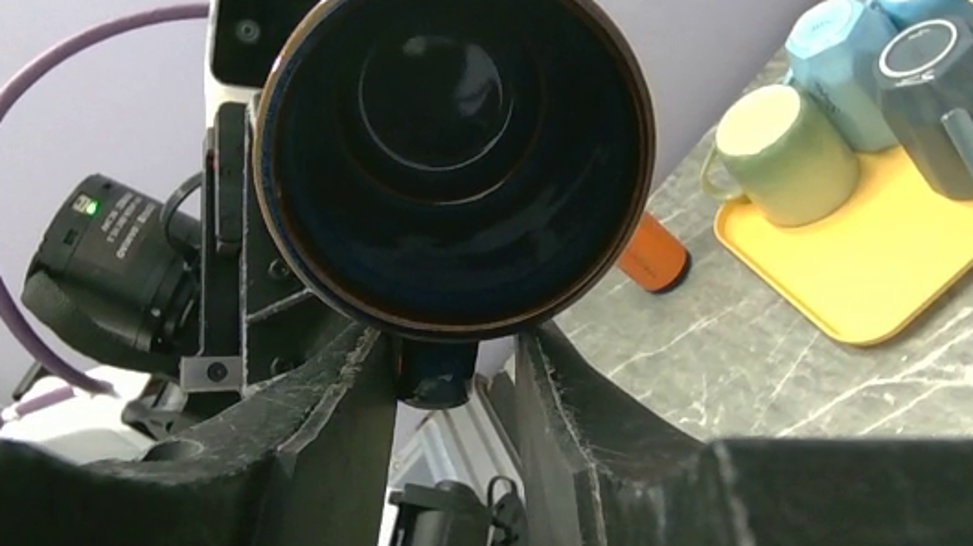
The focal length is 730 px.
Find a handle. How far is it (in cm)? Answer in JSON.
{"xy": [433, 366], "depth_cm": 13.5}
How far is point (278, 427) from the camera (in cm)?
8.2
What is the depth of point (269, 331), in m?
0.211
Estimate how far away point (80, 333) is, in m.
0.282
